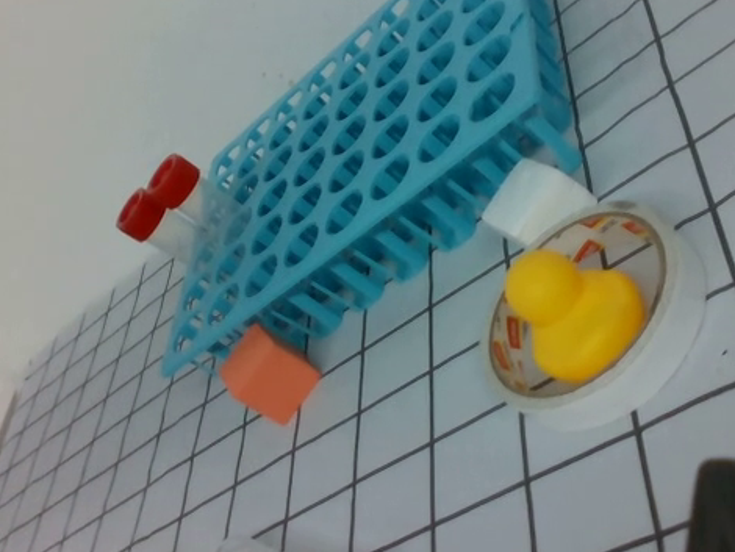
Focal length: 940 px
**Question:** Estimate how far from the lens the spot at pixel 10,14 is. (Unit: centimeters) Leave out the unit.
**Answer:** 65.5

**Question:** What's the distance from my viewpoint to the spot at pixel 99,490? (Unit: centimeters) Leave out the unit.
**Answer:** 62.2

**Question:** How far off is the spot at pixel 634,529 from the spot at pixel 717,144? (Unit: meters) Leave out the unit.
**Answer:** 0.156

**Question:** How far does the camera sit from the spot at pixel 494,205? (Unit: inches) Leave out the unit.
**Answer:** 15.8

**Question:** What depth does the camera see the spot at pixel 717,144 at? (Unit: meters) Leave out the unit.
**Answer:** 0.371

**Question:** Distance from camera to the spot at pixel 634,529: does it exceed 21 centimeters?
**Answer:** yes

